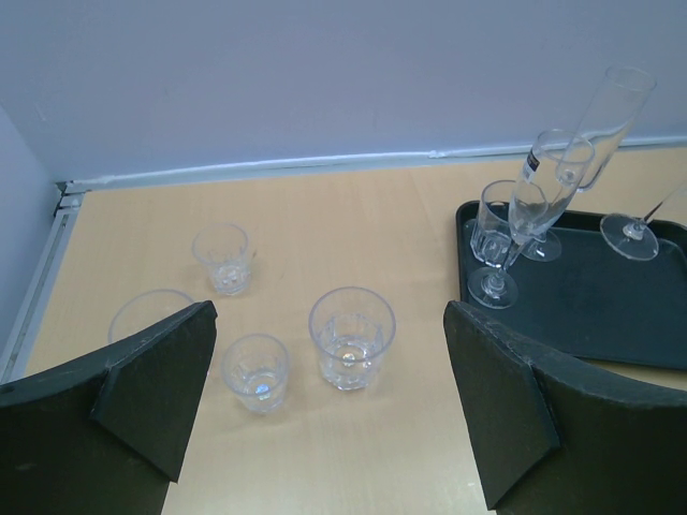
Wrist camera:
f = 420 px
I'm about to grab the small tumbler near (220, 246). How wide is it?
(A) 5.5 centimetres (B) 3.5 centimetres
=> (A)
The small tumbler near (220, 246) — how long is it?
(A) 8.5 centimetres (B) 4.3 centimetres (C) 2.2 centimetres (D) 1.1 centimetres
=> (A)
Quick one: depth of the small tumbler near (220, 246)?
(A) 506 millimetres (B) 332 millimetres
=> (A)
